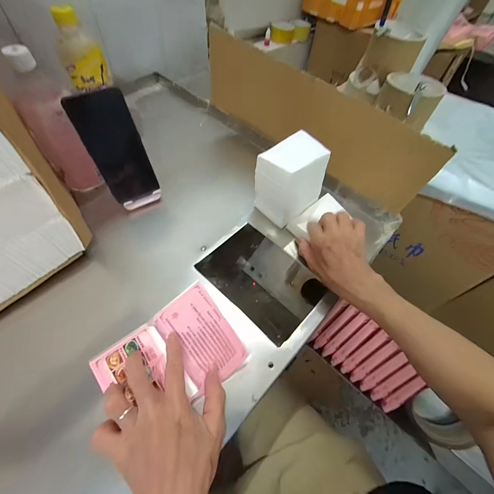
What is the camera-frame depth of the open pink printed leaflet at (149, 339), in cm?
30.1
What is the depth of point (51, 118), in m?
0.36
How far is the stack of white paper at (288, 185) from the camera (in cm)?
41.6
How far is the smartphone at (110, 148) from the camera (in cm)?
38.2
